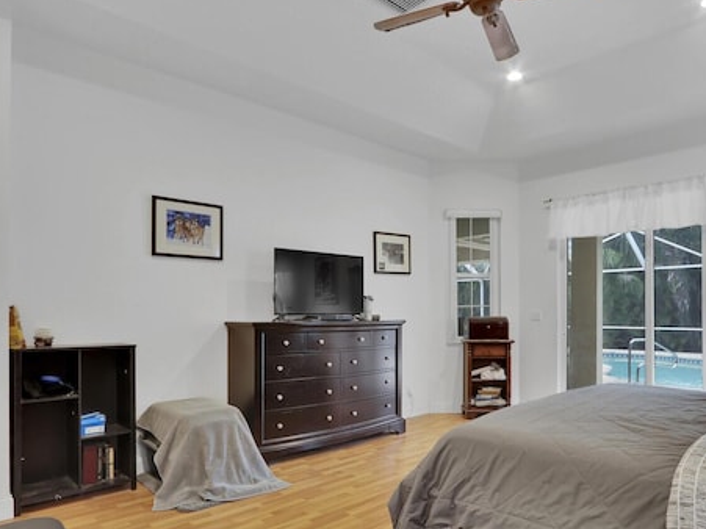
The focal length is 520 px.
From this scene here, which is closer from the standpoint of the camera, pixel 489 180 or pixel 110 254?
pixel 110 254

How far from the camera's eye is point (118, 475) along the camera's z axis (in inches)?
138

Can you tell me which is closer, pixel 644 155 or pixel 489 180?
pixel 644 155

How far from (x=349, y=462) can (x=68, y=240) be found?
2.50 metres

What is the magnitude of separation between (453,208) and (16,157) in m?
4.03

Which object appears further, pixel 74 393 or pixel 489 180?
pixel 489 180

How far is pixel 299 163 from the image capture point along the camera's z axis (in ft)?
16.0

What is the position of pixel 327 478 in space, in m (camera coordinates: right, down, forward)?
(-0.17, 1.48, 3.56)

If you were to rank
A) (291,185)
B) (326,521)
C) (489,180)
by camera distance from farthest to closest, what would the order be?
(489,180)
(291,185)
(326,521)

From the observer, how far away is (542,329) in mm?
5494

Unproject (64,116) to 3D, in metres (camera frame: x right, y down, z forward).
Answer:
(-1.87, -0.96, 3.67)

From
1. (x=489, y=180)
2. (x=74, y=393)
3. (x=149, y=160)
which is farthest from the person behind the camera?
(x=489, y=180)

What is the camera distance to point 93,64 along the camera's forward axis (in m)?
3.79

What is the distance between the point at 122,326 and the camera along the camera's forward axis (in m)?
3.79

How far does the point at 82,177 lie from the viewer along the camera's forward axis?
12.2 ft

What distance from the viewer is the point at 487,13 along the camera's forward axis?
2.56 meters

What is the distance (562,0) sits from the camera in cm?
347

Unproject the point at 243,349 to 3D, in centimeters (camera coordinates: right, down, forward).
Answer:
(-83, 66, 406)

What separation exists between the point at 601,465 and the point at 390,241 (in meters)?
3.97

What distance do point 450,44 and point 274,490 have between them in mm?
3533

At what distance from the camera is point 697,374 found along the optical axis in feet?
14.3

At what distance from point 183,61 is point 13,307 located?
198cm

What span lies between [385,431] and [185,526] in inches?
88.9
